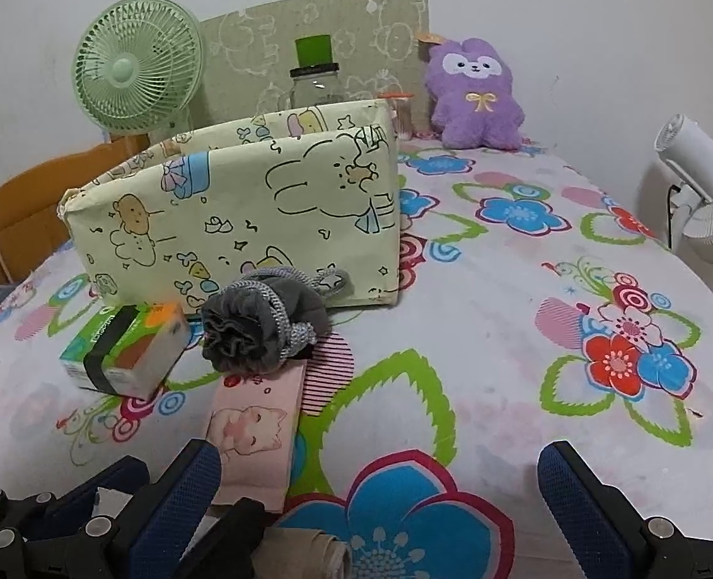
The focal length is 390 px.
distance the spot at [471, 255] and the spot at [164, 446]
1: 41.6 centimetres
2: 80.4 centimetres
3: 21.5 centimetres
3
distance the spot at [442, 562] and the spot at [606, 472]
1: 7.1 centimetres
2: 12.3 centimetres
1
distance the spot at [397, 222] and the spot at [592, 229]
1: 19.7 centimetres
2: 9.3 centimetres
1
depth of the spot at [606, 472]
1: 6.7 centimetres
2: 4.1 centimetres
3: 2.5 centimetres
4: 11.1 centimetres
4
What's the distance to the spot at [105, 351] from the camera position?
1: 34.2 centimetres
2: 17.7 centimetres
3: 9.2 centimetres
2
